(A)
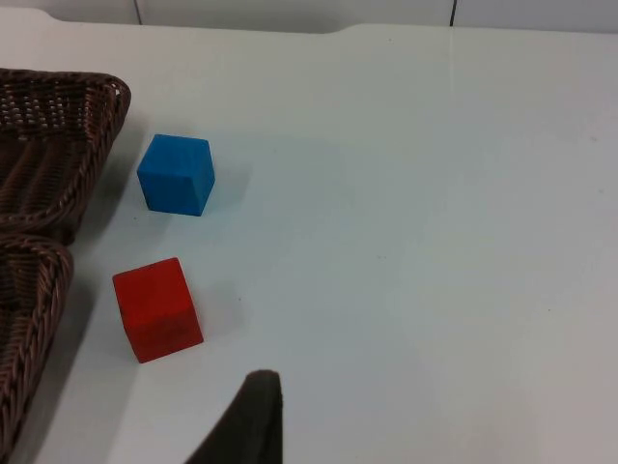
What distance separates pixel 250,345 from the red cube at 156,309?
76 mm
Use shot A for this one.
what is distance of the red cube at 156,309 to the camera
401 mm
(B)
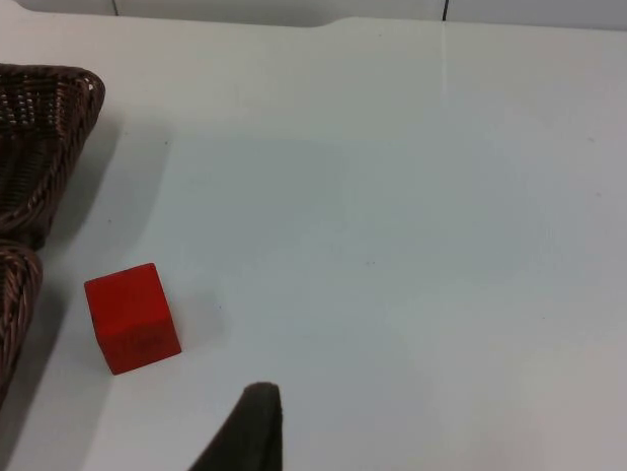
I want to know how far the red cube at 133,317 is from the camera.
396 mm
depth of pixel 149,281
416 mm
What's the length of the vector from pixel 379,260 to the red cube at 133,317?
196 mm
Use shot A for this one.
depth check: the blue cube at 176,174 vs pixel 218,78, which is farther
pixel 218,78
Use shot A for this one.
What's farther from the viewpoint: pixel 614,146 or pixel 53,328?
pixel 614,146
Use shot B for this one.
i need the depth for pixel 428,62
677 mm
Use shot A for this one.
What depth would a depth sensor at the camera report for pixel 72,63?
683 mm
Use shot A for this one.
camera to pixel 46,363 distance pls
430 mm
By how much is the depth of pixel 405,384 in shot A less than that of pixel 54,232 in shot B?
95 mm
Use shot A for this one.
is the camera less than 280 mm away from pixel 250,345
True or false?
false
